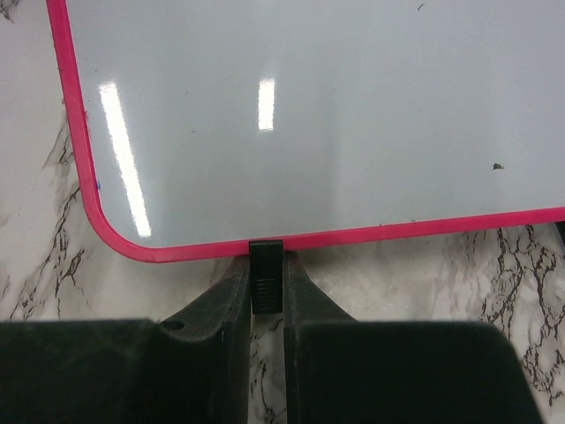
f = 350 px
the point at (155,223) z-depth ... 13.1 cm
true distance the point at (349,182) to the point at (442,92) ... 5.1 cm
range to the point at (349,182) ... 13.5 cm
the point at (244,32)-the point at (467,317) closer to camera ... the point at (244,32)
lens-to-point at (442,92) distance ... 13.4 cm
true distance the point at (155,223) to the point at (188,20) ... 7.5 cm
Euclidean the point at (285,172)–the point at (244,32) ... 5.4 cm
